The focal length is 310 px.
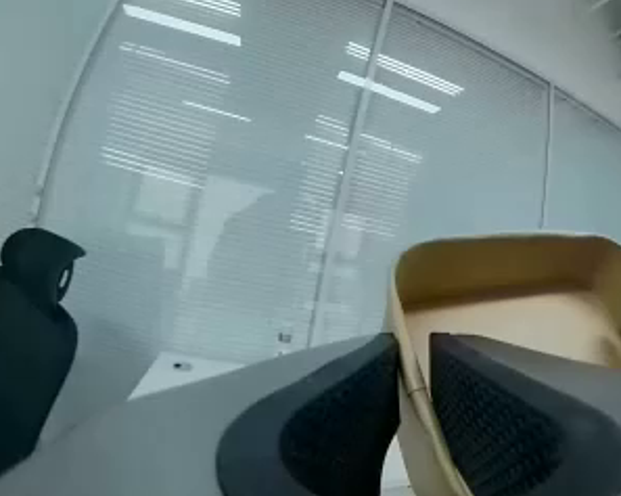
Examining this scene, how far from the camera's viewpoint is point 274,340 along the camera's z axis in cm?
120.9

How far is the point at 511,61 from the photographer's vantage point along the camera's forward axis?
120.7 centimetres

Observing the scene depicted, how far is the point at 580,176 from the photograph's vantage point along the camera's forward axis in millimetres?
1327

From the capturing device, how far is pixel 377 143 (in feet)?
3.90

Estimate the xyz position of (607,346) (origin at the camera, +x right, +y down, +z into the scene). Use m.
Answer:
(0.156, 0.065, 0.125)

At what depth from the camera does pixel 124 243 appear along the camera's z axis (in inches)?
43.39

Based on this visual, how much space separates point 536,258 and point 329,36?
1312 mm

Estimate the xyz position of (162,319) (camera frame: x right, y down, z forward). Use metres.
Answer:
(-0.520, 0.254, 1.139)

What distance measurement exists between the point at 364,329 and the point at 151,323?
30.36 inches

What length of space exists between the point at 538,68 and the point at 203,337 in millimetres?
2050

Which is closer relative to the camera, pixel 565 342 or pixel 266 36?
pixel 565 342

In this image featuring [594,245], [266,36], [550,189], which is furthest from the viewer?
[550,189]

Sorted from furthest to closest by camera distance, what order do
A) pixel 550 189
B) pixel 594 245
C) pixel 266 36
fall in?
pixel 550 189, pixel 266 36, pixel 594 245

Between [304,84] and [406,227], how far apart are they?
27.57 inches

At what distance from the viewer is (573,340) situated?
133 millimetres

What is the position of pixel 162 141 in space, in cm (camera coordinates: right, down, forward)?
(-53.9, -35.2, 109.0)

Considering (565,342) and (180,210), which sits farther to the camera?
(180,210)

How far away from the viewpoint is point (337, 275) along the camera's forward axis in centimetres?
121.6

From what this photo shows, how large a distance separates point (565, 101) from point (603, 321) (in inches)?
76.00

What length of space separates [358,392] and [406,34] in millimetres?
1501

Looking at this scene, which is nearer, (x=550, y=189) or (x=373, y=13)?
(x=373, y=13)

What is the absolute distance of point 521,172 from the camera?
127.7 cm

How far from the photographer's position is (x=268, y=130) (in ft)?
3.73
